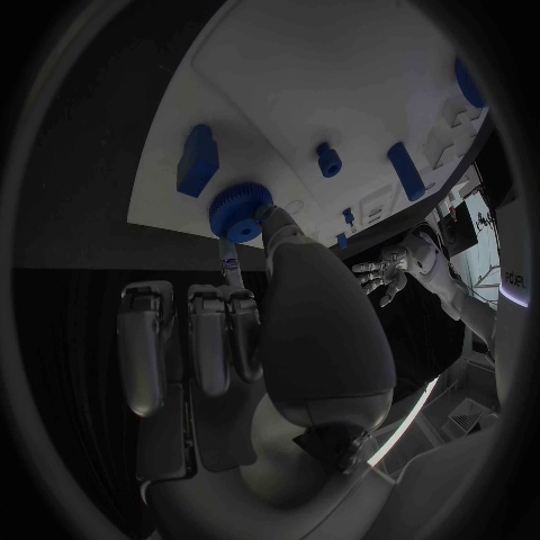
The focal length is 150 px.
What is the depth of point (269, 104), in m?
0.052
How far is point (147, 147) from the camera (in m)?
0.059
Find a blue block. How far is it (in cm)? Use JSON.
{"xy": [199, 162], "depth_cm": 5.7}
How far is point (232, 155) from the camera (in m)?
0.088
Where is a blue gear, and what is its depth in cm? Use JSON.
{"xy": [231, 214], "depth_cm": 12.3}
